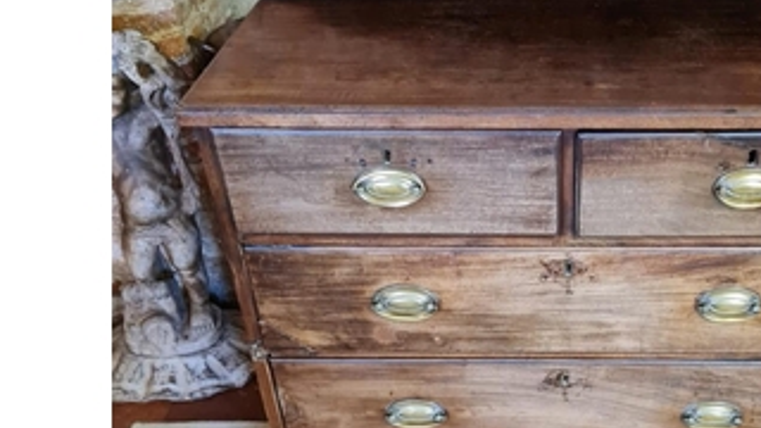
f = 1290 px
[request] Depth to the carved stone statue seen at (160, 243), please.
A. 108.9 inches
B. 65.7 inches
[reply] A. 108.9 inches
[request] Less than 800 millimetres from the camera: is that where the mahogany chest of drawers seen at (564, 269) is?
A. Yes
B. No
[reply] B. No
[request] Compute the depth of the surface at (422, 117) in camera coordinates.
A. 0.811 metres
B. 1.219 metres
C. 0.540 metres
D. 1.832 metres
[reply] D. 1.832 metres
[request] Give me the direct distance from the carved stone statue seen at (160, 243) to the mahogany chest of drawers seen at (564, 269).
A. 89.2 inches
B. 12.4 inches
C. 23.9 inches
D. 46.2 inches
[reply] D. 46.2 inches
